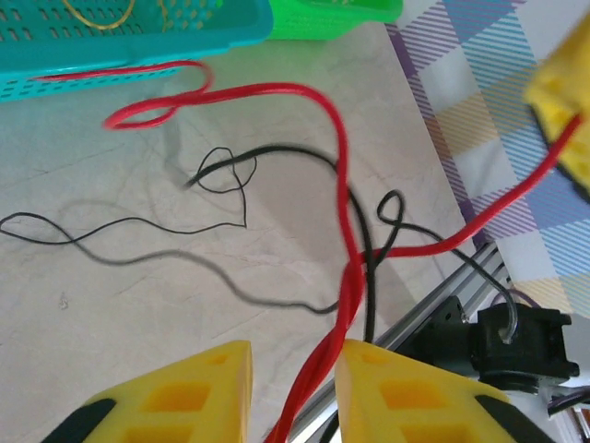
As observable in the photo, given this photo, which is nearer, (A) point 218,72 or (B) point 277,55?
(A) point 218,72

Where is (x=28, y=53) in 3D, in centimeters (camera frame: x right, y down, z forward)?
(-12.1, -7.8, 16.6)

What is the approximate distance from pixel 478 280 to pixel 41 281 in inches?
23.74

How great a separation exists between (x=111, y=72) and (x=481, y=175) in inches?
24.79

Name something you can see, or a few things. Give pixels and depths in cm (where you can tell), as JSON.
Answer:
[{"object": "black cable", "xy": [277, 149]}, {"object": "table", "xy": [139, 305], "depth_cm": 26.7}]

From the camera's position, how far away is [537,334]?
0.349 metres

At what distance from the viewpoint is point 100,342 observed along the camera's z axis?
24.5 cm

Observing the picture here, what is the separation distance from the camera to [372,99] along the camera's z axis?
1.775 feet

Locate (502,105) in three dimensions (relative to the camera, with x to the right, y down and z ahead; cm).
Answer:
(36.1, -19.8, 60.7)

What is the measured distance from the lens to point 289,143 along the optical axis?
16.08 inches

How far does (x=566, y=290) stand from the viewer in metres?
0.619

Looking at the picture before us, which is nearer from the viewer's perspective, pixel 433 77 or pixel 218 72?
pixel 218 72

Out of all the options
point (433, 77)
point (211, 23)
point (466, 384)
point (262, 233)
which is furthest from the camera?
point (433, 77)

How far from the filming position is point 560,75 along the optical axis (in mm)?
78

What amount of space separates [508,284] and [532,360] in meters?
0.368

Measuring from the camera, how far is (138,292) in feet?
0.882

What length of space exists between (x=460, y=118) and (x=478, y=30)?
14.3 centimetres

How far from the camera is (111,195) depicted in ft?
0.902
